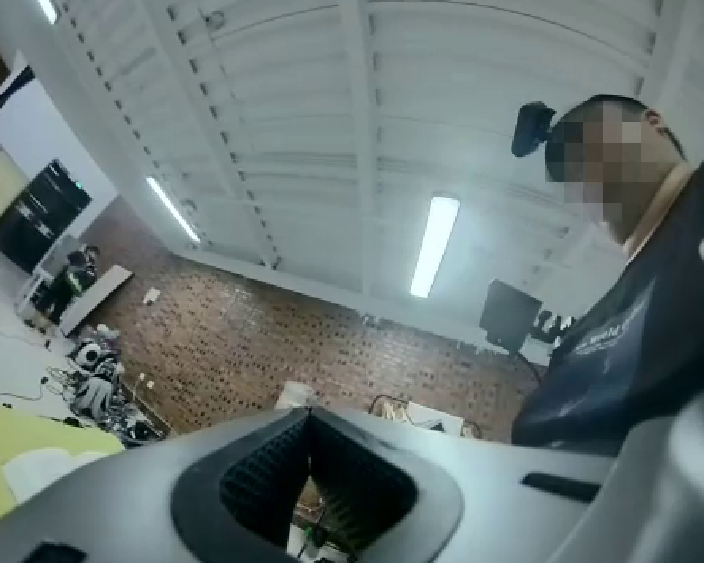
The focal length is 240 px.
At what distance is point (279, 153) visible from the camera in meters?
2.03

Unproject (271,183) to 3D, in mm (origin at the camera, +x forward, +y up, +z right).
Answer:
(2381, 1074, -833)

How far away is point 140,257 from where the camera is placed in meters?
3.88

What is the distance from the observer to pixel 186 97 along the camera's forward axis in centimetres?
147.0

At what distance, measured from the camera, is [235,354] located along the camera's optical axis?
2771 millimetres

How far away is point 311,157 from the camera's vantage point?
78.48 inches

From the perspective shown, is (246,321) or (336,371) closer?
(336,371)

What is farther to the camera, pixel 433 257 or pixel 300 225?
pixel 300 225

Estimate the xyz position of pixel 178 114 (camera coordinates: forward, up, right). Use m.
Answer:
(1.825, 1.815, -1.744)

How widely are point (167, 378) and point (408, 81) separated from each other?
13.432 ft

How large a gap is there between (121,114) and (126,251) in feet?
11.60

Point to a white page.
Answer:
[48,468]

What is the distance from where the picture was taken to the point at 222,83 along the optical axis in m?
1.51

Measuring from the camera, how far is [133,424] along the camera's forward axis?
148.3cm

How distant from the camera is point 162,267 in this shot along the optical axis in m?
3.69

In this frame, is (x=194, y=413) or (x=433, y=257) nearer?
(x=433, y=257)

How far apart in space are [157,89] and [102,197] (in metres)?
7.40

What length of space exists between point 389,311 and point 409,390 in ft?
3.27
